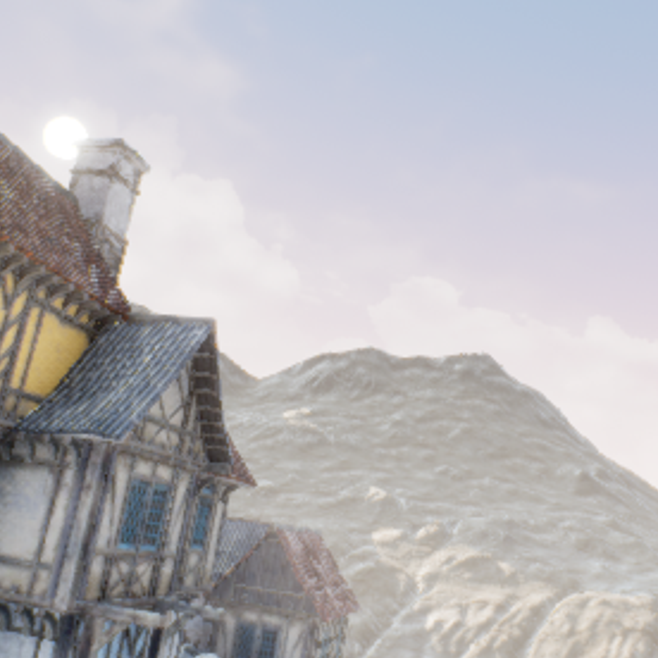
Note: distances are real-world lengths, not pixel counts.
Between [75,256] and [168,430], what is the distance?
425cm

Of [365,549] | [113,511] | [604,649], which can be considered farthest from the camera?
[365,549]

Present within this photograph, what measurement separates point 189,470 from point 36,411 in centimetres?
398

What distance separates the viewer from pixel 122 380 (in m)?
15.9

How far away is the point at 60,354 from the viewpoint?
629 inches

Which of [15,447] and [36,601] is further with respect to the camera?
[15,447]

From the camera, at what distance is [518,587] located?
70.5m

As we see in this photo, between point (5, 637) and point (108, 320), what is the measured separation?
653 cm

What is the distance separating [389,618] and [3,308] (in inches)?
2209

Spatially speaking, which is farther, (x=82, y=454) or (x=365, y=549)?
(x=365, y=549)

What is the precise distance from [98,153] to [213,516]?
10.3 metres

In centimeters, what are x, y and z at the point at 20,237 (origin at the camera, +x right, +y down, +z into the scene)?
(-553, -168, 1391)

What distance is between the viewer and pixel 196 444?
18128 mm

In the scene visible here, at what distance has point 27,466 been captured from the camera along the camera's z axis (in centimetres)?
1492

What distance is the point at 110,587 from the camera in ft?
49.7

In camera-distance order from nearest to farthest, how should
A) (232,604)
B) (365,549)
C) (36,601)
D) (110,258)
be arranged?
(36,601) → (110,258) → (232,604) → (365,549)

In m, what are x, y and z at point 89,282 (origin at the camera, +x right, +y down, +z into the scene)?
(-5.05, -1.01, 16.37)

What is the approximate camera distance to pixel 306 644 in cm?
2837

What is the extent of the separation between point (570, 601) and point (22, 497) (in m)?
59.8

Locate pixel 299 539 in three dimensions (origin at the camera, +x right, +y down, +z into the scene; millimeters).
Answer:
(-1170, 8628, 31906)

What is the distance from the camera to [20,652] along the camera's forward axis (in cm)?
1450

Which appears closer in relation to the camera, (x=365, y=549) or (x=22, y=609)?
(x=22, y=609)

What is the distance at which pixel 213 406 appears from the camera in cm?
1790
